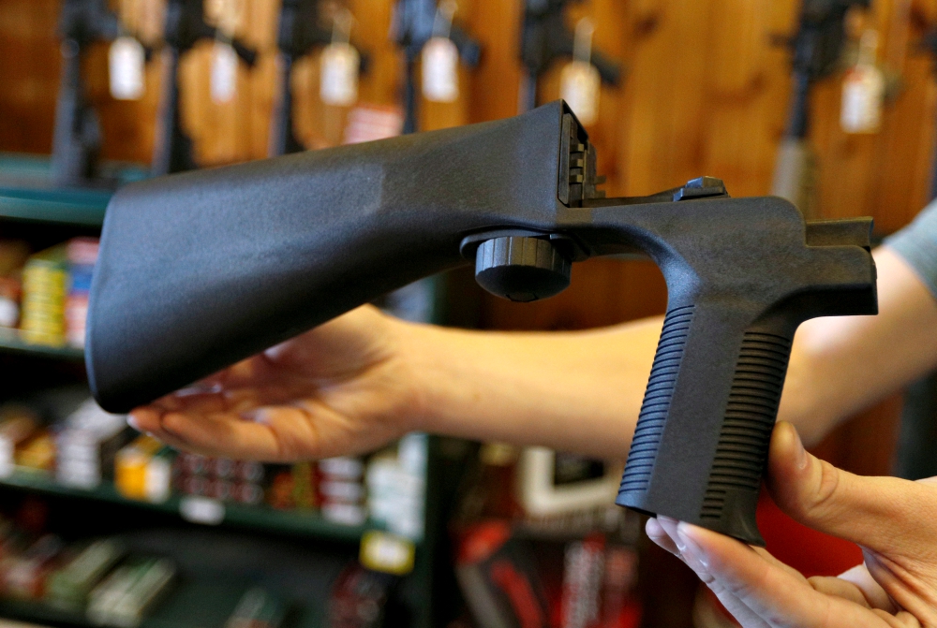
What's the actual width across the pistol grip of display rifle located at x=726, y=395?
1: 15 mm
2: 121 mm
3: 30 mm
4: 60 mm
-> 4
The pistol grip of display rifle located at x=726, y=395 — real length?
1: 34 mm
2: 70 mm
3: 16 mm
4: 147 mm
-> 4
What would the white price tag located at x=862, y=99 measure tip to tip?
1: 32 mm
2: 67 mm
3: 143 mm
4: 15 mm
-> 2
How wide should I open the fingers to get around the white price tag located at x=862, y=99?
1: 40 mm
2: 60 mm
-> 1
